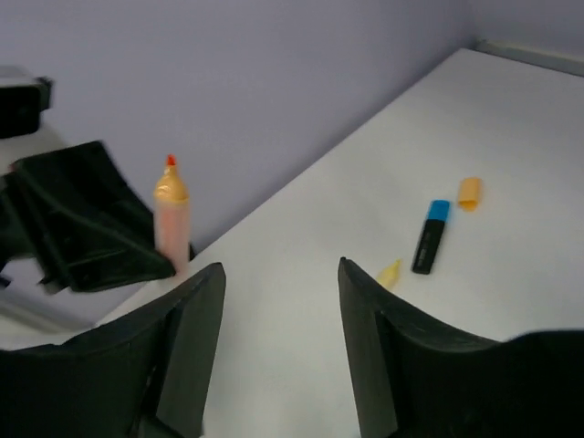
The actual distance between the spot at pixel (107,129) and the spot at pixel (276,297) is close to 15.5 in.
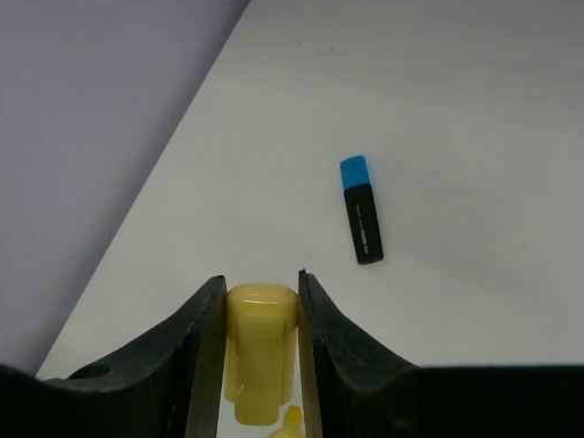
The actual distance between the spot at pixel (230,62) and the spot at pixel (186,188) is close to 7.3 in.
